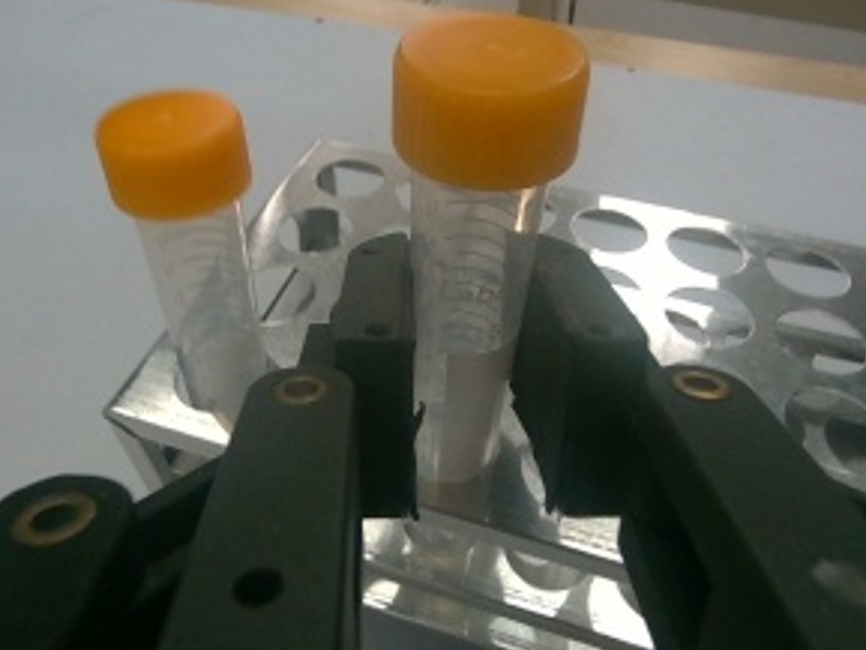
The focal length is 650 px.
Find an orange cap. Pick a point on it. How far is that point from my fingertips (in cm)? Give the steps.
Where the fingertips would meet: at (467, 334), depth ≈ 11.2 cm
Orange cap: at (172, 133), depth ≈ 9.1 cm
Ahead = object depth - fingertip depth = 9.1 - 11.2 = -2.1 cm
Right of the fingertips ≈ -4.3 cm
Down from the fingertips ≈ -2.9 cm
Total distance = √(ahead² + right² + down²) = √((-2.1)² + (-4.3)² + (-2.9)²) = 5.6 cm
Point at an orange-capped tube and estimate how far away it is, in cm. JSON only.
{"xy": [489, 67], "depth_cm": 5.8}
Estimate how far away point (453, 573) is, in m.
0.107
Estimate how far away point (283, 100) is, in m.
0.352
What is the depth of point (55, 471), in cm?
19.5
